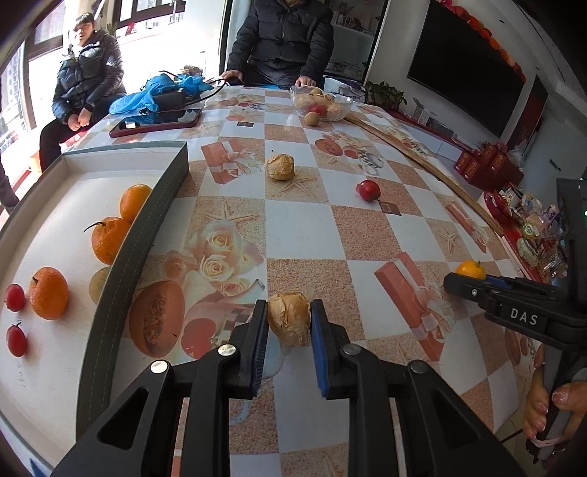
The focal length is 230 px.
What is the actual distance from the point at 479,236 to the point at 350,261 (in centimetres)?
25.0

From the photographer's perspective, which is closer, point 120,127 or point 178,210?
point 178,210

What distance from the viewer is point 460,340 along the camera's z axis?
0.472 feet

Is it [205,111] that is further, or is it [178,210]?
[205,111]

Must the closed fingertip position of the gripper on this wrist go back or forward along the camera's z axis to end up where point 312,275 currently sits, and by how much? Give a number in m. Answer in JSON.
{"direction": "forward", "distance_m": 0.032}

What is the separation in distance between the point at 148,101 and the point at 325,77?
5.075 ft

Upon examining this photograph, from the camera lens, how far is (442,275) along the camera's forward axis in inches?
7.36

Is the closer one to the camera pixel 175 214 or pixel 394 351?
pixel 394 351

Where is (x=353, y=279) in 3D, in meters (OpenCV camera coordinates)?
(0.050, 0.022, 0.167)

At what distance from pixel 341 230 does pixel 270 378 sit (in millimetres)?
136

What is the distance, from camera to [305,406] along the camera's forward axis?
106mm

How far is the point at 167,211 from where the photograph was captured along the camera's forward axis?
177 millimetres

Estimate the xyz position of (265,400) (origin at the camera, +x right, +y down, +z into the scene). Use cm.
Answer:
(-1.3, 8.3, 10.5)

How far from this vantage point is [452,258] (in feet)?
0.672

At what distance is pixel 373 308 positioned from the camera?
0.153 meters

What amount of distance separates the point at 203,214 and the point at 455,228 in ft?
0.993

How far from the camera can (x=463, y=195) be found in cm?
29.2

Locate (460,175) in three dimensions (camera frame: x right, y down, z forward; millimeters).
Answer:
(2008, -871, 1950)

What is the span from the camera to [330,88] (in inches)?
53.47

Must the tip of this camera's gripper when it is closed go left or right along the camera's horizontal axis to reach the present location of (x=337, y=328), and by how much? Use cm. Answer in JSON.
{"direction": "right", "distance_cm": 2.2}

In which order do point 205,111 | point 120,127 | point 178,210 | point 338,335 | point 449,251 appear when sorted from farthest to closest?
point 205,111
point 120,127
point 449,251
point 178,210
point 338,335

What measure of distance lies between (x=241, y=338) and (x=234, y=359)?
0.017m

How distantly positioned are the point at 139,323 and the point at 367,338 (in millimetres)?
151

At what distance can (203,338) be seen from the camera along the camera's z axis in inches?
4.75

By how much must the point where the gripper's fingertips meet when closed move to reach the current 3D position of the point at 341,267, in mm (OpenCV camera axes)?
(42, -22, 41)

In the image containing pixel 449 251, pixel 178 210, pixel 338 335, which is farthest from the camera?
pixel 449 251

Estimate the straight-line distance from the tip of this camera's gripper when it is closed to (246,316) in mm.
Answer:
27
